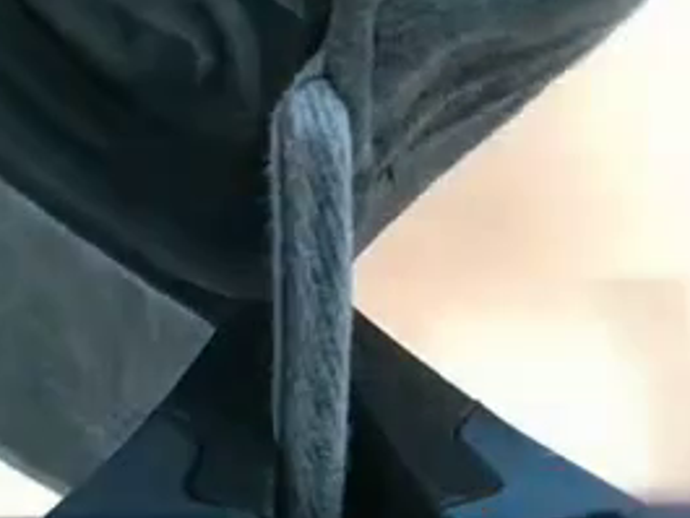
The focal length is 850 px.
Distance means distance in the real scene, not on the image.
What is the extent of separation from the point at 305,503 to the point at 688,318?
0.676ft

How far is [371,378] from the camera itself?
0.083 meters

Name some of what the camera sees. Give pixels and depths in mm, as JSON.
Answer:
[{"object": "cap", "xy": [308, 232], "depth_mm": 74}]

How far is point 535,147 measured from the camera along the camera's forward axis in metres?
0.258

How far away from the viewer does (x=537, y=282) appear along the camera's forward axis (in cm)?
26.1

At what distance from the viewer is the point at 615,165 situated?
25.6cm

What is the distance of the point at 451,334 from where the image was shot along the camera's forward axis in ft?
0.870

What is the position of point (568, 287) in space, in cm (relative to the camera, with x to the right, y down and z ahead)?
(6.4, 0.8, 26.0)

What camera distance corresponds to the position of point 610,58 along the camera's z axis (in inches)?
10.00

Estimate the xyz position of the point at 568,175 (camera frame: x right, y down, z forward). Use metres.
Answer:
(0.064, -0.025, 0.258)

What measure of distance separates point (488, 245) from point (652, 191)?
0.048m

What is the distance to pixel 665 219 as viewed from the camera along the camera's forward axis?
10.08 inches

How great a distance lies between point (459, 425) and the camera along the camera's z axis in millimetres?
74
